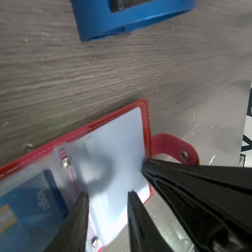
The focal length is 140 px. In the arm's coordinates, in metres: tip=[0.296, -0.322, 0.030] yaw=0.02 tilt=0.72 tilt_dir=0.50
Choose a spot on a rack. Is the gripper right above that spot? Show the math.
Rack: pixel (96, 23)
Going straight down, the gripper lands at: (98, 197)
Gap right in the image ≈ -0.006 m
Gap up in the image ≈ 0.100 m
Image right, in the arm's axes = (cos(yaw), sin(yaw)) = (cos(0.02), sin(0.02)) = (1.000, 0.020)
Image up, in the arm's axes = (-sin(yaw), cos(yaw)) = (-0.020, 1.000)
Move = gap right × image right + gap up × image up = -0.006 × (1.000, 0.020) + 0.100 × (-0.020, 1.000) = (-0.008, 0.100) m
New position = tip + move = (0.296, -0.322) + (-0.008, 0.100) = (0.288, -0.222) m
Length of the move = √((-0.008)² + 0.100²) = 0.100 m
Lined up (within 0.02 m)? 0.100 ≥ 0.02, so no
